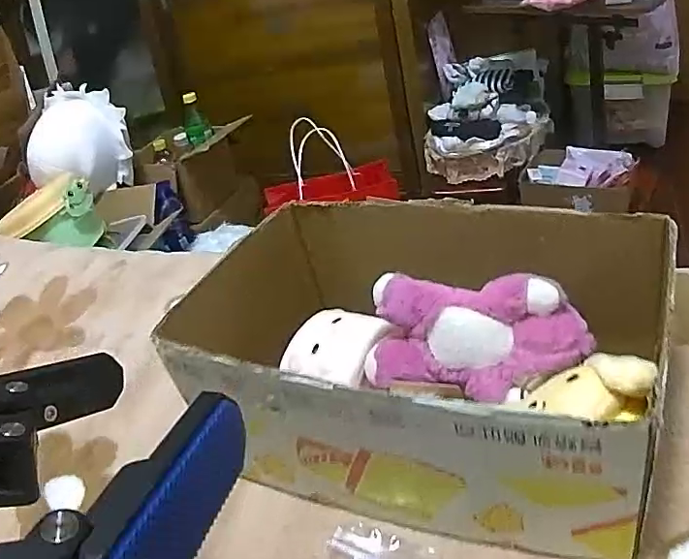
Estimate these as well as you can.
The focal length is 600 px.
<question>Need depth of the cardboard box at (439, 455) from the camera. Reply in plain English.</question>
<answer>The camera is separated from the cardboard box at (439, 455) by 237 mm.</answer>
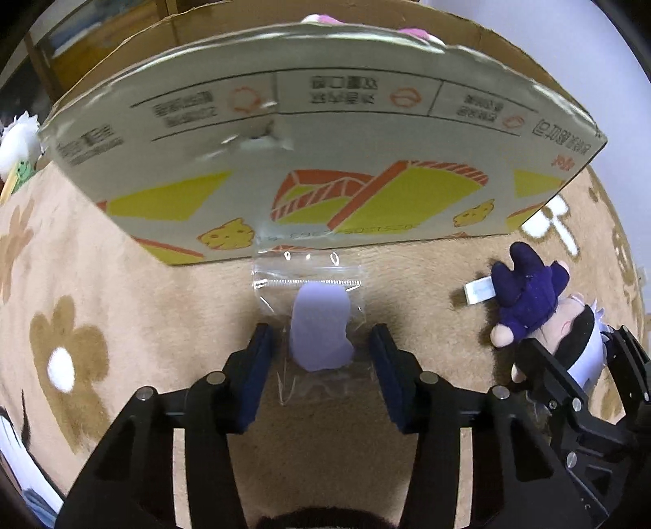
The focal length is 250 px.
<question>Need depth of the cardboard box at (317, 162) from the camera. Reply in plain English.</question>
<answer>The camera is separated from the cardboard box at (317, 162) by 81 mm.</answer>
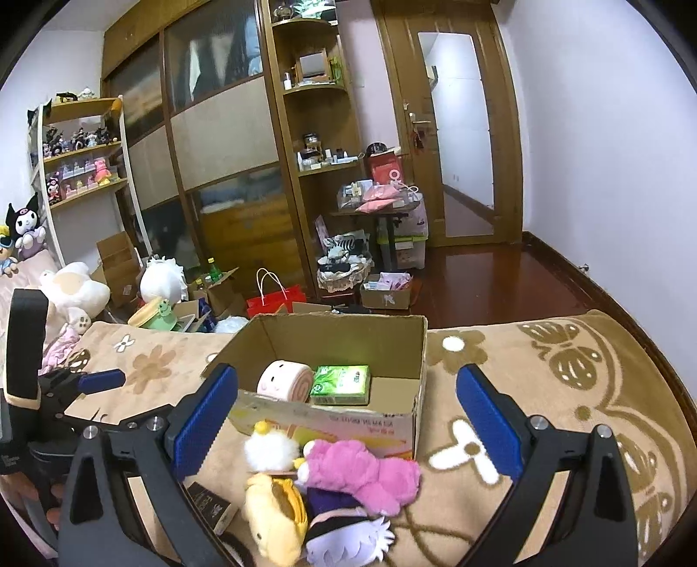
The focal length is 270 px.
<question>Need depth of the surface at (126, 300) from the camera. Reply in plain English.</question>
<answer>The camera is separated from the surface at (126, 300) by 986 mm.</answer>
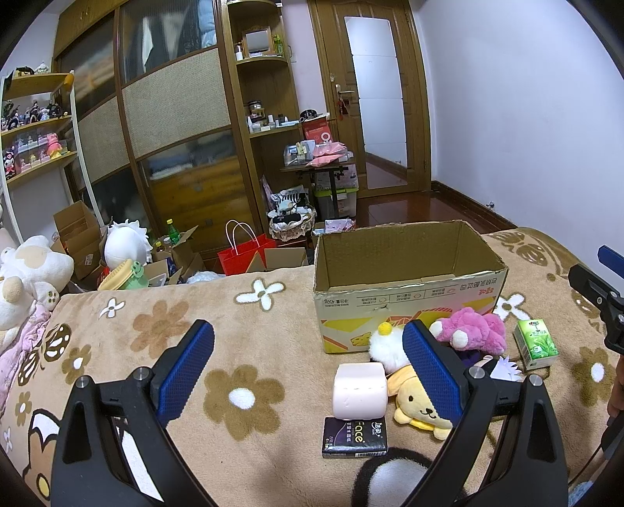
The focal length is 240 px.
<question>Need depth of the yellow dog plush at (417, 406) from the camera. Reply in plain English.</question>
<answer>The camera is separated from the yellow dog plush at (417, 406) by 184 mm.</answer>
